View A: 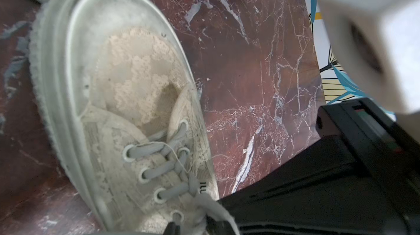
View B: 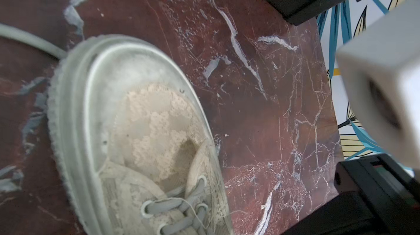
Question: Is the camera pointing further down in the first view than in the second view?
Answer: yes

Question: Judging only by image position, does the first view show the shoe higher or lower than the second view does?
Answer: higher

